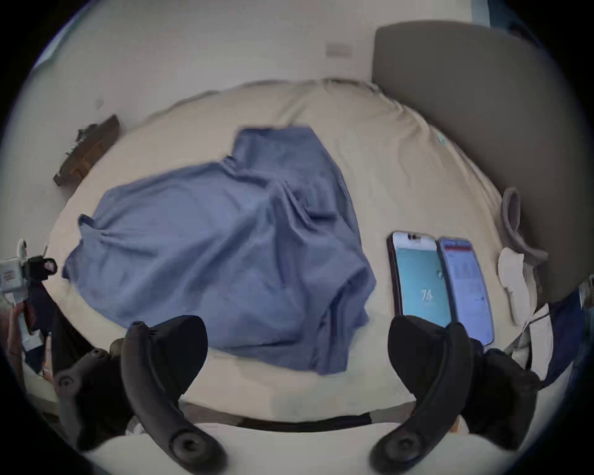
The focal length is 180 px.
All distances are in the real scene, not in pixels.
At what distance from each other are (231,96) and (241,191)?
802 mm

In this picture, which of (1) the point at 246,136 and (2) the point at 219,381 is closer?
(2) the point at 219,381

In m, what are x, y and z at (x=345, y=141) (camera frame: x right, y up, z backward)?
(0.105, 0.212, -0.339)

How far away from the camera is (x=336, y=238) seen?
192mm

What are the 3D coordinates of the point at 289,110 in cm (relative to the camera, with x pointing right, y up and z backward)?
(-2.3, 39.8, -45.7)

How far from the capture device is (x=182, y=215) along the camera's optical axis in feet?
0.776

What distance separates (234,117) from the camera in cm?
45.7

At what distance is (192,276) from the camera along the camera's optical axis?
0.575ft

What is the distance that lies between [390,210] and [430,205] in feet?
0.291

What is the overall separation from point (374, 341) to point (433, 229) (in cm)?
18.6

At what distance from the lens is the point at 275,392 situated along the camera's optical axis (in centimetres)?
12.3

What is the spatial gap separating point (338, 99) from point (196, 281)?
30.30 inches

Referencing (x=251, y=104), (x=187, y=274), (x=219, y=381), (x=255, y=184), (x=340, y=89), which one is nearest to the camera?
(x=219, y=381)

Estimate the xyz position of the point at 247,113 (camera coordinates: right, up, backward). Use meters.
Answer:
(-0.157, 0.399, -0.462)

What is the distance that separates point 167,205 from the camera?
0.252 m

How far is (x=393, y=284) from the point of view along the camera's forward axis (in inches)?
7.01

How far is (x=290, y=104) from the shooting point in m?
0.495

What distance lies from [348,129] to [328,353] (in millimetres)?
459

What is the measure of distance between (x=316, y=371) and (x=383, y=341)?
2.92 inches

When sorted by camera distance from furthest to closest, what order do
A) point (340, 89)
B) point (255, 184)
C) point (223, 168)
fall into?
point (340, 89) → point (223, 168) → point (255, 184)

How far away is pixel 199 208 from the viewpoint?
0.243 metres

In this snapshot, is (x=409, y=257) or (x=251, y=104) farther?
(x=251, y=104)

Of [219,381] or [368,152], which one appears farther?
[368,152]
